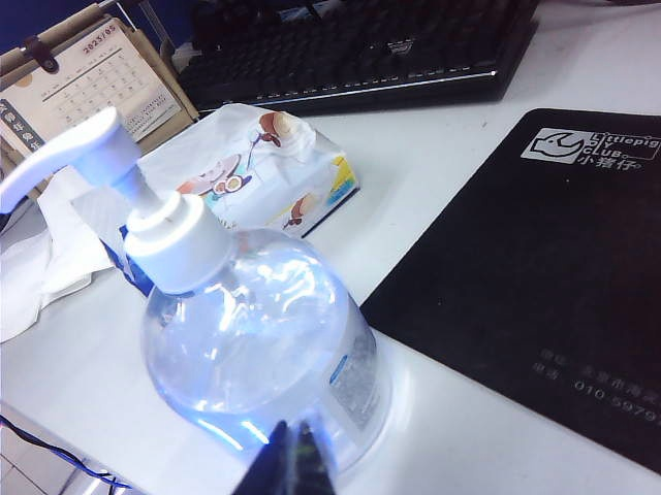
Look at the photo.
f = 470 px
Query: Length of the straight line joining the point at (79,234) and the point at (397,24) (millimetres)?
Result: It's about 358 millimetres.
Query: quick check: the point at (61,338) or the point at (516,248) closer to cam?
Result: Should be the point at (516,248).
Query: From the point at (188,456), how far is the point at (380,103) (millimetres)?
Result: They're about 312 millimetres apart.
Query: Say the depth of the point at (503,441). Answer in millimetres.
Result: Approximately 189 millimetres.
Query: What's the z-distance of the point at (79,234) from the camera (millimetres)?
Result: Maybe 454 millimetres.
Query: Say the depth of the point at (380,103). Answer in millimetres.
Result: About 413 millimetres from the camera.
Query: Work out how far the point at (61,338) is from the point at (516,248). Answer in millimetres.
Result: It's about 325 millimetres.
